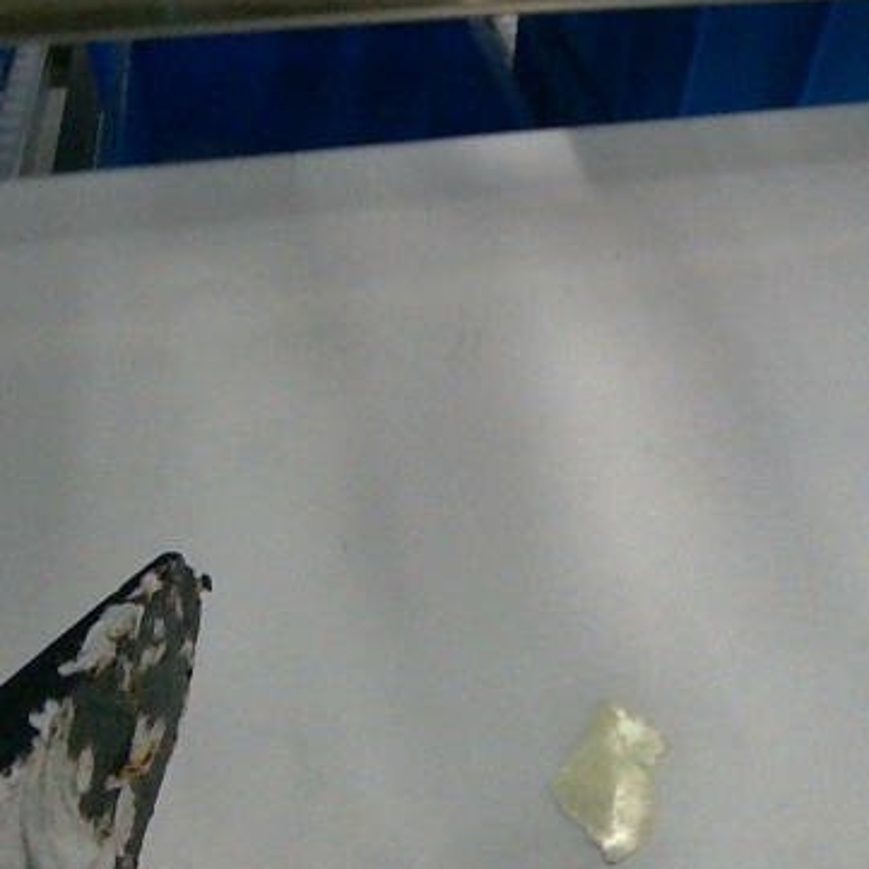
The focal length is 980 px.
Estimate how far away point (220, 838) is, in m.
0.225
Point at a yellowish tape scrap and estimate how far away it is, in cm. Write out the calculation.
Location: (610, 778)
Endpoints: (584, 831), (648, 724)
Size in pixels = √((648 − 584)² + (831 − 724)²) = 125 px
Physical size ≈ 3.1 cm
Depth = focal length × physical size ÷ size in pixels = 980 × 3.1 ÷ 125 = 24.3 cm
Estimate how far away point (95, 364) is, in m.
0.303
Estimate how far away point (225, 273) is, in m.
0.331
